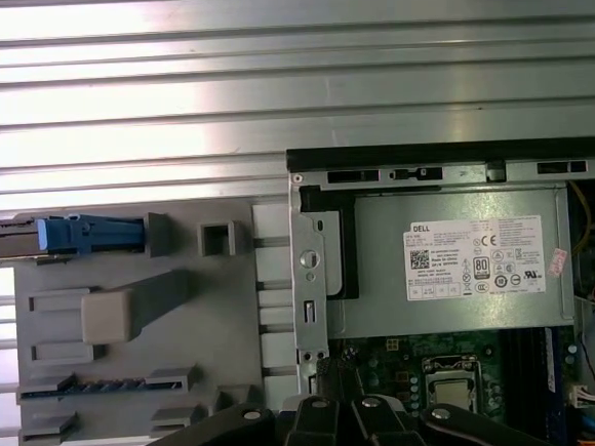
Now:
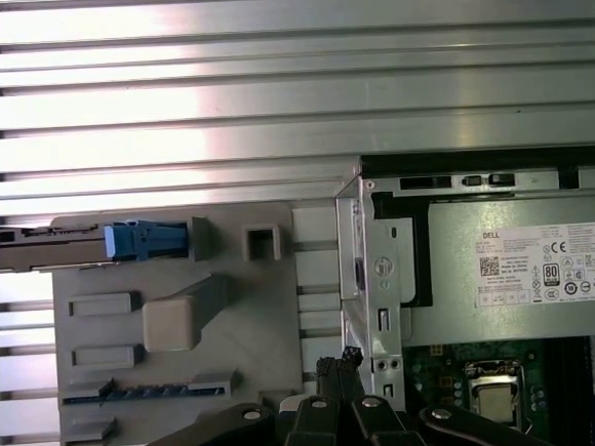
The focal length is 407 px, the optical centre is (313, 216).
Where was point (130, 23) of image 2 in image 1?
[92, 21]
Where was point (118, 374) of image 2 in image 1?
[79, 369]
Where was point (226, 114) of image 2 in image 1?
[186, 111]
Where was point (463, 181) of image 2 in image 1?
[390, 175]
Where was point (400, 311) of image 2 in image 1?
[327, 303]
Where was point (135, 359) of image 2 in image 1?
[95, 354]
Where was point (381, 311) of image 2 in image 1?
[306, 303]
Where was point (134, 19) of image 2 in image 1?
[96, 17]
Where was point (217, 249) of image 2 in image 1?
[177, 245]
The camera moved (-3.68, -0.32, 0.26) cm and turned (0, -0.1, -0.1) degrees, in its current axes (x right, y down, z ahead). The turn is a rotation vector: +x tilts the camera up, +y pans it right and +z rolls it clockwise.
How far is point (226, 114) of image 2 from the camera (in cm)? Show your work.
Same point in image 1: (186, 111)
Lens distortion: small
With the camera's turn undone = (186, 111) rotated by (0, 0.1, 0.1) degrees = (187, 111)
Disparity in x = 187 − 226 = -39 px
Pixels from centre = 187 − 313 = -126 px
Depth = (focal length × move right − pixels from centre × move ahead) / disparity = (407 × (-3.68) − (-126) × 0.26) / (-39) = (-1497.76 − (-32.76)) / (-39) = -1465 / (-39) = 37.6 cm
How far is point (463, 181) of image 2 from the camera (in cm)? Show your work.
Same point in image 1: (390, 175)
Lens distortion: small
With the camera's turn undone = (390, 175) rotated by (0, 0.1, 0.1) degrees = (391, 175)
Disparity in x = 391 − 463 = -72 px
Pixels from centre = 391 − 313 = 78 px
Depth = (focal length × move right − pixels from centre × move ahead) / disparity = (407 × (-3.68) − 78 × 0.26) / (-72) = (-1497.76 − 20.28) / (-72) = -1518.04 / (-72) = 21.1 cm
